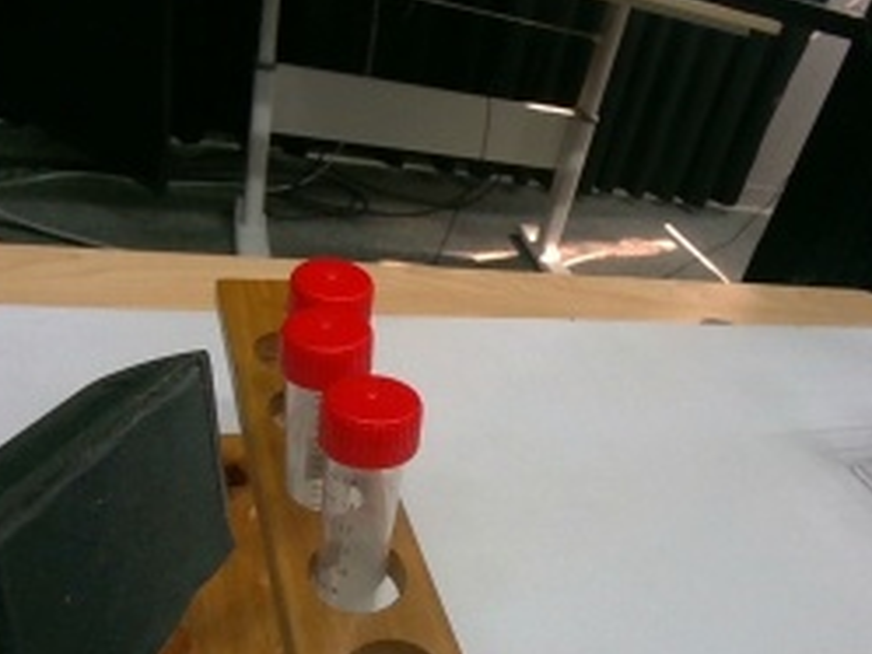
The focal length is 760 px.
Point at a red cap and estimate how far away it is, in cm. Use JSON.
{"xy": [369, 403], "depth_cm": 15.3}
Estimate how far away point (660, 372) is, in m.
0.464
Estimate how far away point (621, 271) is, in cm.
211.4
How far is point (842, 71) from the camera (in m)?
1.443
